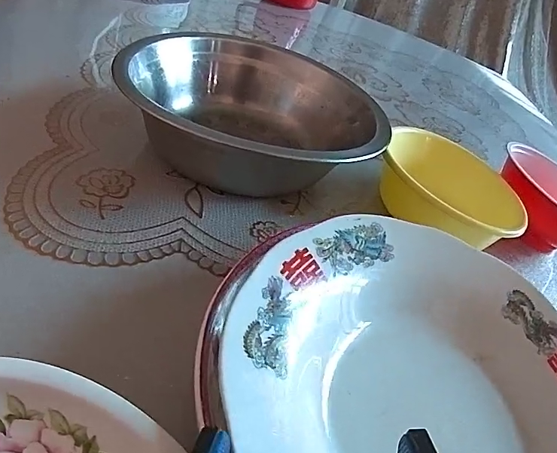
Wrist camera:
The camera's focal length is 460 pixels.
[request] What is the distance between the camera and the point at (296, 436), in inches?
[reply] 6 in
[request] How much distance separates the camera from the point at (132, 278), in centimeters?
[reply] 20 cm
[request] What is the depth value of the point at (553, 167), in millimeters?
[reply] 392 mm
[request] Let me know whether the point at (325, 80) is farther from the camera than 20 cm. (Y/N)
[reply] Y
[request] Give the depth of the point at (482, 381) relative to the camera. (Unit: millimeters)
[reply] 209 mm
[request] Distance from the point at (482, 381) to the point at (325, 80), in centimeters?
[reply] 23 cm
